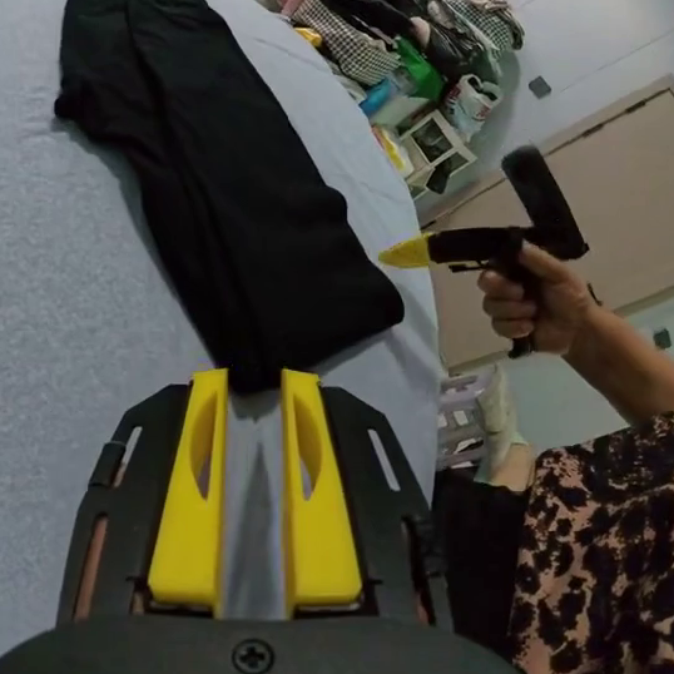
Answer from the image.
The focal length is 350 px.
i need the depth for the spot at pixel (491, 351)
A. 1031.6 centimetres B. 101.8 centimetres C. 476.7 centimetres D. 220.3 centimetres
D. 220.3 centimetres
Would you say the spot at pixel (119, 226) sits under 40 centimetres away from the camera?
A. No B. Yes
B. Yes
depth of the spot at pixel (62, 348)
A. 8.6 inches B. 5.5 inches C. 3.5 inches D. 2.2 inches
B. 5.5 inches
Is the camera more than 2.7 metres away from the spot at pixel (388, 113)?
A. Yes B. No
B. No
